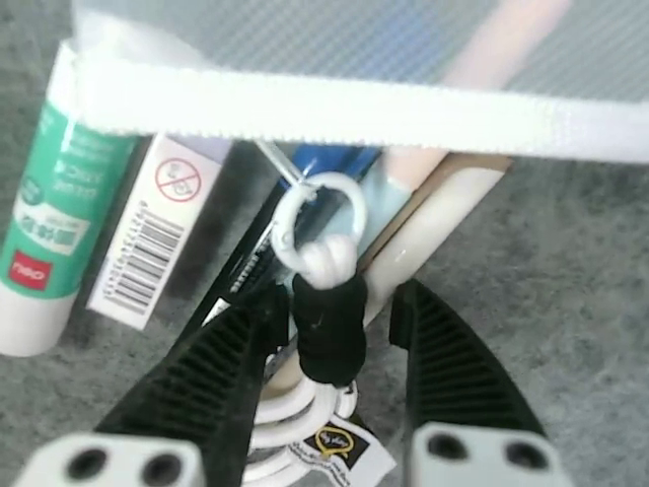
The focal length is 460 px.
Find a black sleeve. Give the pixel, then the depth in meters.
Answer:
(331, 325), 0.106 meters

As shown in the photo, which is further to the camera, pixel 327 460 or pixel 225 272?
pixel 327 460

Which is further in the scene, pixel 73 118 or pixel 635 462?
pixel 635 462

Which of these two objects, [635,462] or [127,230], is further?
[635,462]

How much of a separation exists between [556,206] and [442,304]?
0.117 ft

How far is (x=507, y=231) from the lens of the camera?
0.371ft

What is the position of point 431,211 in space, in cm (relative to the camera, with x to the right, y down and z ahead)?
(2.6, -0.6, 10.8)

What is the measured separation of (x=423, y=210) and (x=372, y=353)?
0.158ft

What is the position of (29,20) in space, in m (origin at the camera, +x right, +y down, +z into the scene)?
(-0.063, -0.047, 0.100)

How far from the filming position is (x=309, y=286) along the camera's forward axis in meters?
0.10

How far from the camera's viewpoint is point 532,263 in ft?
0.38

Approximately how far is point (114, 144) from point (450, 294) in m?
0.09

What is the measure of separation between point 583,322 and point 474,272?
3.3cm

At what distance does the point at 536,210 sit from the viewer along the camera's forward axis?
4.33 inches

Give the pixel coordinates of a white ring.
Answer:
[321, 217]

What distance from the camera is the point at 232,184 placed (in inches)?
4.47

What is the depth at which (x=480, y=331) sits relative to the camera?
127 mm

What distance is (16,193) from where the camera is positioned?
0.389ft

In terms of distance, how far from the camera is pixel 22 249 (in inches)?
4.18
